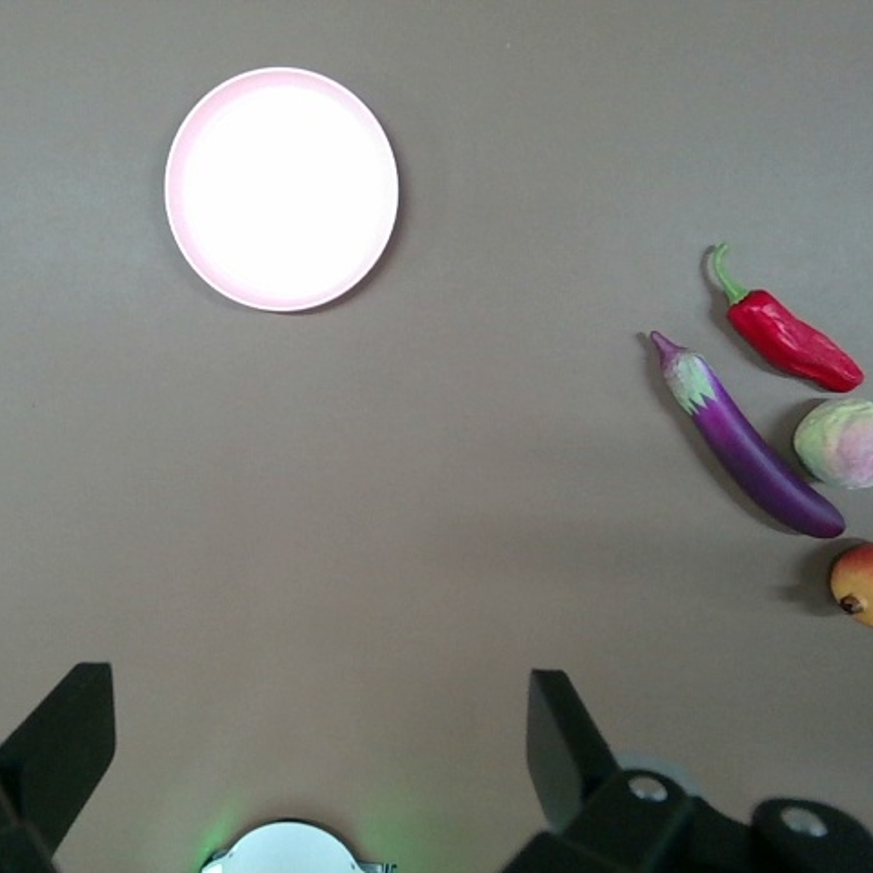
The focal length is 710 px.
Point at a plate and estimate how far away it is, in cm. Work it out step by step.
Position in the image: (280, 186)
Edge pixels: (280, 68), (280, 310)
Size in pixels = 310 - 68 = 242 px
Real size: about 19.7 cm
Distance = focal length * real size / size in pixels = 710 * 19.7 / 242 = 57.8 cm
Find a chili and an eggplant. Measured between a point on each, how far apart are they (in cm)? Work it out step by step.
Chili: pixel (790, 344), depth: about 59.4 cm
Eggplant: pixel (742, 450), depth: about 60.8 cm
Offset in the image plane: about 9.6 cm
Depth offset = 60.8 - 59.4 = 1.4 cm
Distance = sqrt(offset in the image plane^2 + depth offset^2) = sqrt(9.6^2 + 1.4^2) = 9.7 cm
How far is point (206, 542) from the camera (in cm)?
67.4
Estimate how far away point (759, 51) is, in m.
0.589
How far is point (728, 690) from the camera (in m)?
0.681
